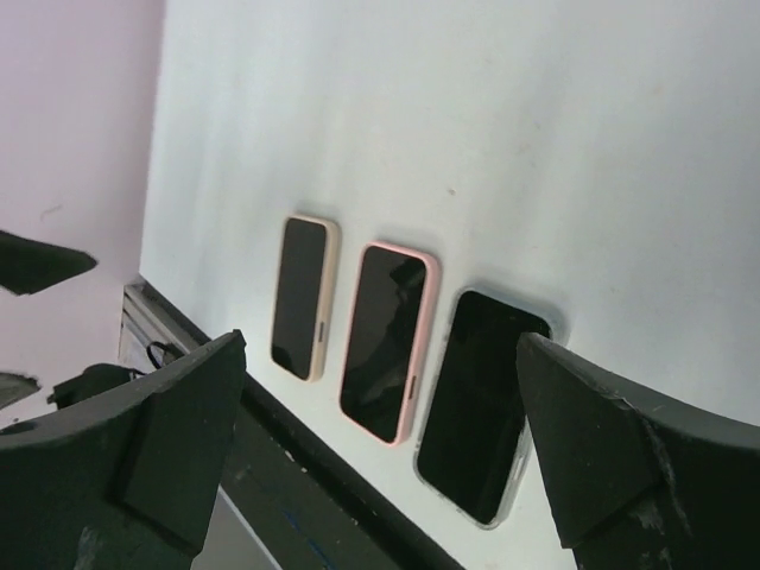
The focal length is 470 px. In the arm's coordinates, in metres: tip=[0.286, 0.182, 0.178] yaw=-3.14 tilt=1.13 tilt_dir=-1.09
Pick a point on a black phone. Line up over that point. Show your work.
Black phone: pixel (476, 415)
Where the gripper would land: (579, 325)
Offset right in the image ~ -0.062 m
Offset up in the image ~ -0.057 m
Image right, in the arm's axes = (cos(yaw), sin(yaw)) = (cos(-3.14), sin(-3.14)) = (-1.000, -0.002)
Image up, in the arm's axes = (-sin(yaw), cos(yaw)) = (0.002, -1.000)
Move = offset right * image right + offset up * image up = -0.062 * (-1.000, -0.002) + (-0.057) * (0.002, -1.000) = (0.062, 0.057) m
Target = tip + move = (0.286, 0.182) + (0.062, 0.057) = (0.348, 0.239) m
Distance to move = sqrt(0.062**2 + 0.057**2) = 0.084 m
Lined up already (within 0.02 m)? 0.084 >= 0.02, so no
